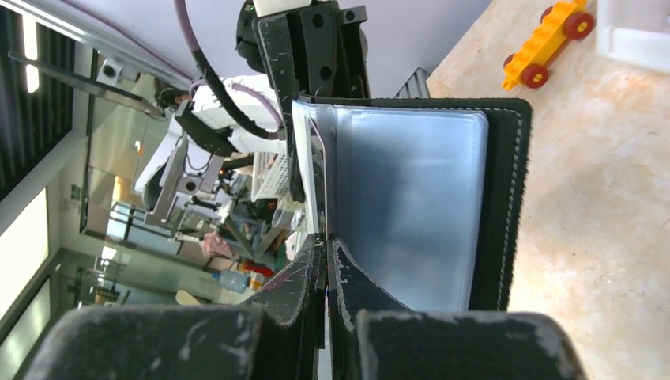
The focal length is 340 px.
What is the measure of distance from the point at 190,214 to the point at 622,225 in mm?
3706

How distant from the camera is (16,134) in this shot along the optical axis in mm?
3273

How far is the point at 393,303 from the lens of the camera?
0.255 feet

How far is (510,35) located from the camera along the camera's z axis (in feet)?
1.64

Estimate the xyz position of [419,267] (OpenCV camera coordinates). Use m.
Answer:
(0.034, 0.031, 0.140)

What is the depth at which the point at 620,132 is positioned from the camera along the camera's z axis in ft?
1.01

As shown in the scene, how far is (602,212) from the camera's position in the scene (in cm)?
29.6

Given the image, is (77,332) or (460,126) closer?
(77,332)

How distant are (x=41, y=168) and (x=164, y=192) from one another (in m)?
4.37

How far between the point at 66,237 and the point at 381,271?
5636 mm

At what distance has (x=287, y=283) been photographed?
8.9cm

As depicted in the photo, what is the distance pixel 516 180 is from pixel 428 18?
0.65 meters

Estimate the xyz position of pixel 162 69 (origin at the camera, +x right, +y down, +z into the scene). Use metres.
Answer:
(-0.381, -0.271, 0.748)

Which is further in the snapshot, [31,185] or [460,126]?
[31,185]

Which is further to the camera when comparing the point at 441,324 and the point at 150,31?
the point at 150,31

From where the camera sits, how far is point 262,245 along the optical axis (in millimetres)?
3770

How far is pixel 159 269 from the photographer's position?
4709mm

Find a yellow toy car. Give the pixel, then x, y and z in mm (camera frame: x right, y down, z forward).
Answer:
[545, 43], at (245, -173, 394)
